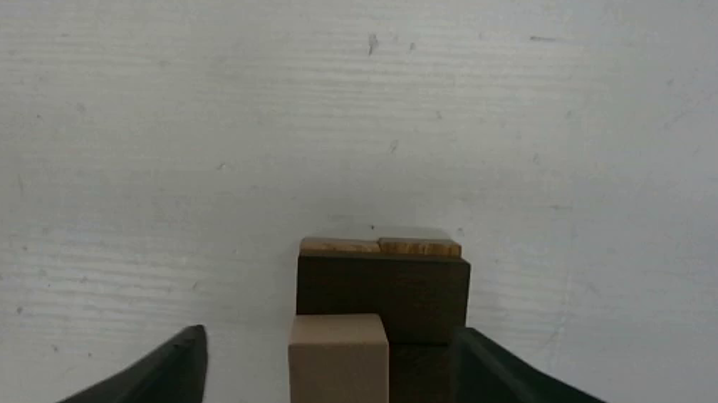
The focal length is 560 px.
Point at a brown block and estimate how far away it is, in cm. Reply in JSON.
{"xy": [338, 352], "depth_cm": 15.6}
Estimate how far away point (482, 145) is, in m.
0.21
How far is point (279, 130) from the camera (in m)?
0.21
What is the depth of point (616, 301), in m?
0.22
